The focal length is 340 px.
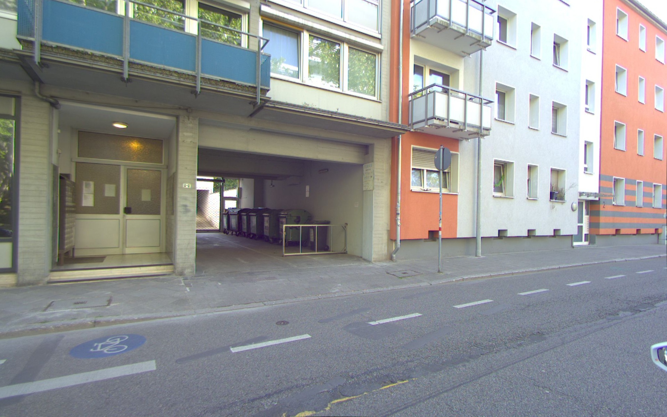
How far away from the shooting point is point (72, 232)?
8.47 meters

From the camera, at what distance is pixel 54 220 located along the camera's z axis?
7024 mm

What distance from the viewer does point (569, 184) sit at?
1536 cm

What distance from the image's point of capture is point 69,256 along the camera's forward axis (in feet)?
26.2

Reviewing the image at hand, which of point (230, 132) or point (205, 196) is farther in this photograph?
point (205, 196)

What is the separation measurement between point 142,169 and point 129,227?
1.53 metres

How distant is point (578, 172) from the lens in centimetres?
1598

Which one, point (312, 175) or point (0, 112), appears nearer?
point (0, 112)

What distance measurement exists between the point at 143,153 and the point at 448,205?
30.5 feet

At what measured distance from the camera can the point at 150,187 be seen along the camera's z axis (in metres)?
9.31

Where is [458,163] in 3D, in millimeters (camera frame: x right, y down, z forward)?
(4180, -1559, 11686)

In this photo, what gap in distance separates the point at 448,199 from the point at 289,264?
19.3 ft

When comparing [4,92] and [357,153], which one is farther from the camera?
[357,153]

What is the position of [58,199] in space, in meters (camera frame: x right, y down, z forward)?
(-5.73, -0.23, 7.07)

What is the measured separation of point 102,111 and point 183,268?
3.58 metres

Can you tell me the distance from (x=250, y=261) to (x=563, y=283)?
7.48m

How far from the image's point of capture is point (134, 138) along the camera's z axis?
915 cm

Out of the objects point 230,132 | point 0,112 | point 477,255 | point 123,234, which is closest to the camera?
point 0,112

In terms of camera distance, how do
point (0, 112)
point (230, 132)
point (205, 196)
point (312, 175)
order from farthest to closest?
point (205, 196) → point (312, 175) → point (230, 132) → point (0, 112)

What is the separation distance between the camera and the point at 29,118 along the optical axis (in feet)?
20.1

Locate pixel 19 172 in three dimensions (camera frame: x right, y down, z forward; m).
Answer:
(-5.62, -0.66, 6.08)

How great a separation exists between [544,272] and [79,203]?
39.9 ft

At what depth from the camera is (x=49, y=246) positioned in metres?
6.84
